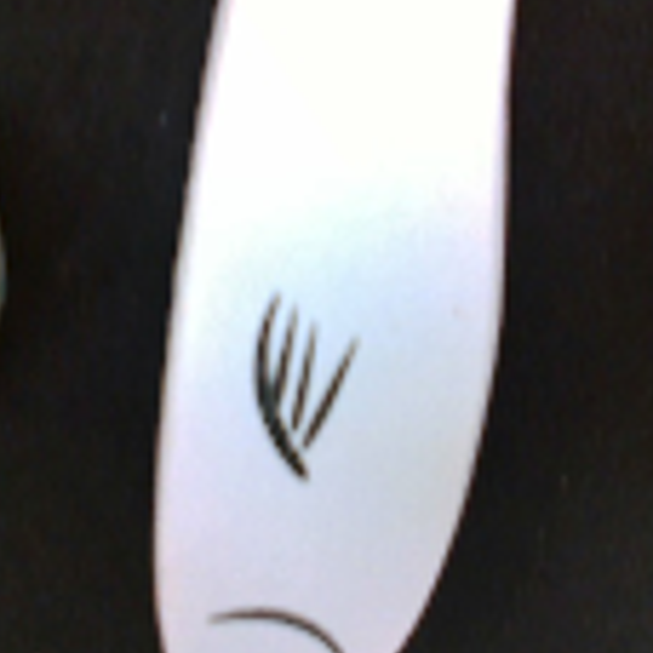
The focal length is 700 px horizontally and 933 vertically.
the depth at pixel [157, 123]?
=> Somewhere near 6.4 cm.
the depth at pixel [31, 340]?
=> Somewhere near 7.3 cm.
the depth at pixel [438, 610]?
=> Somewhere near 8.5 cm.
